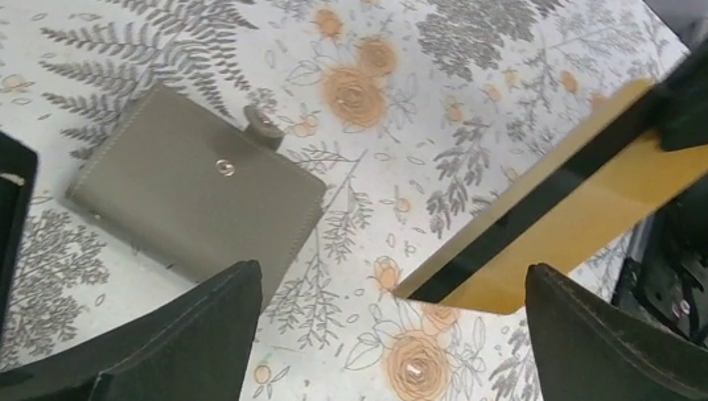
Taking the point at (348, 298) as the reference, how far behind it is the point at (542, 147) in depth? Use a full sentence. Measured from the camera, the point at (542, 147) sits behind the point at (348, 298) by 113 mm.
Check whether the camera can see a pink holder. no
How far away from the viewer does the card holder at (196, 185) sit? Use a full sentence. As far as I can tell, the card holder at (196, 185) is 285 mm from the camera.
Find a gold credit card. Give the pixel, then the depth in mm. (579, 211), 143 mm
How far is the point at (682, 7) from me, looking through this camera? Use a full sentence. As far as I can tell, the point at (682, 7) is 629 mm from the camera.
